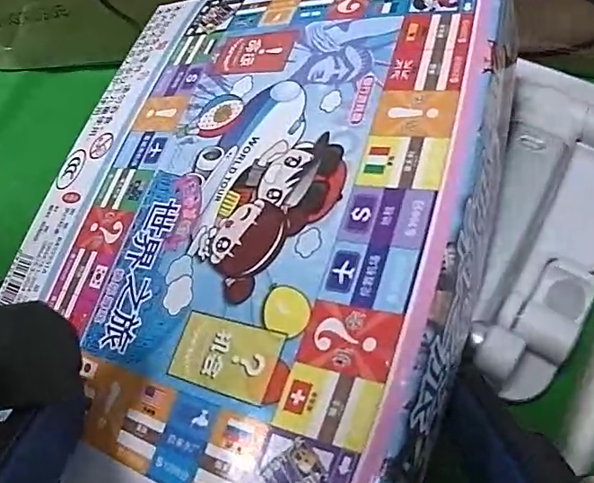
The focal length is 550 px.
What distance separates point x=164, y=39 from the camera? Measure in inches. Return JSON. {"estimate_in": 6.2}
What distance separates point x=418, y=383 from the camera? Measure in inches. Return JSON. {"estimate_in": 3.5}
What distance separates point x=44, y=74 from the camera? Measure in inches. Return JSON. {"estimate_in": 10.8}
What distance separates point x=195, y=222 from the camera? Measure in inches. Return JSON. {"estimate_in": 4.7}
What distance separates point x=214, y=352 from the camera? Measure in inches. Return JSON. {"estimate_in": 4.1}
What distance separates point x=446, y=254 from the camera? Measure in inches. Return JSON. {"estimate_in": 3.7}
